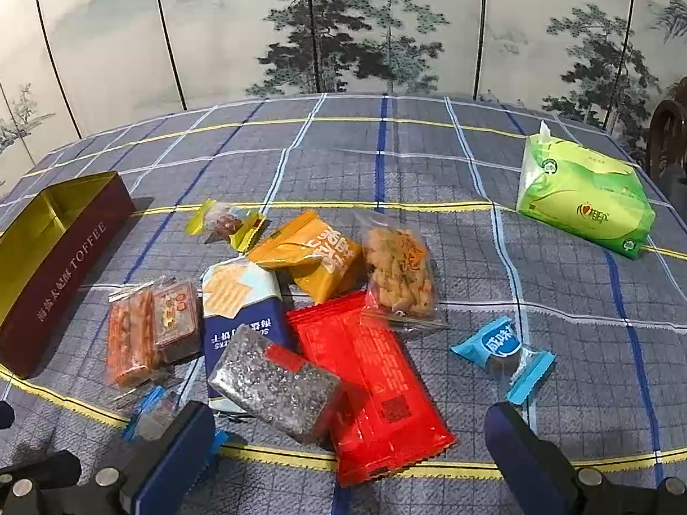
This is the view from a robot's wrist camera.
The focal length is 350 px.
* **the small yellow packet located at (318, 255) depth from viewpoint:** 21.5 cm.
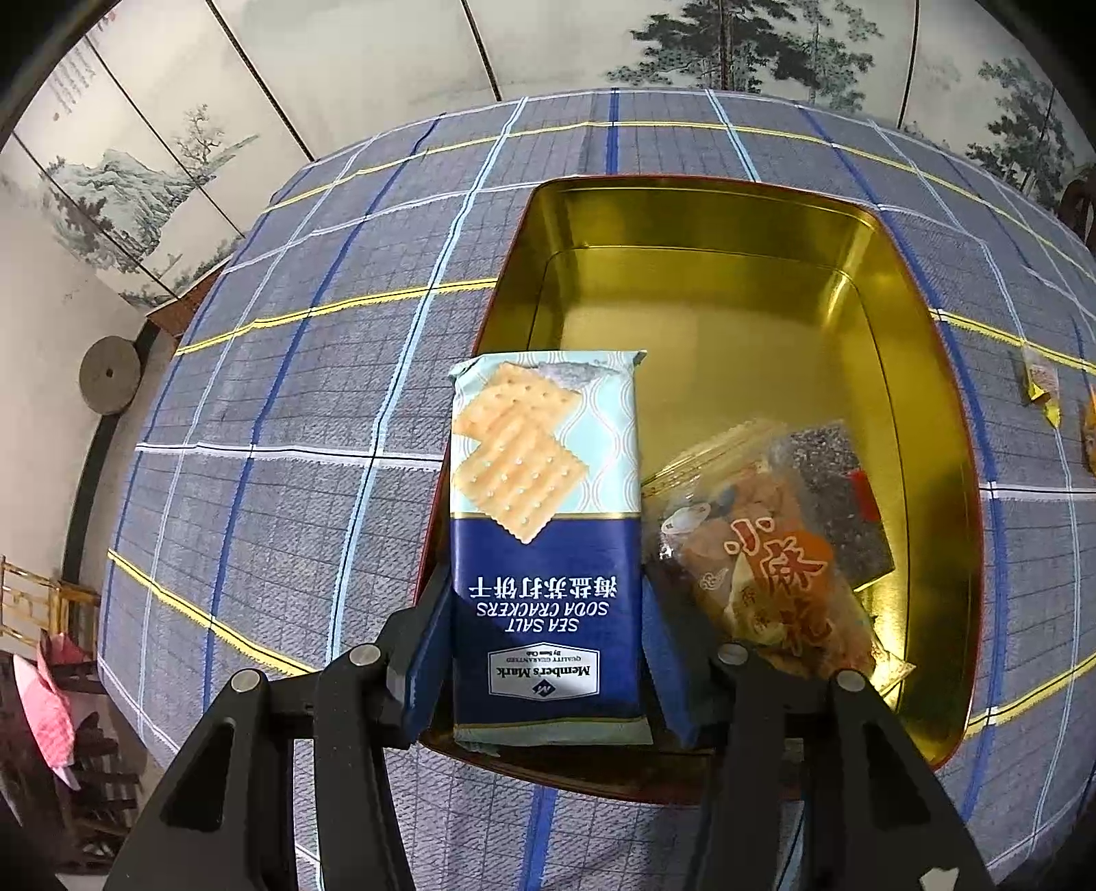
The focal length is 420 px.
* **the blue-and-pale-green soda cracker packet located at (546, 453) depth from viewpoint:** 11.3 cm.
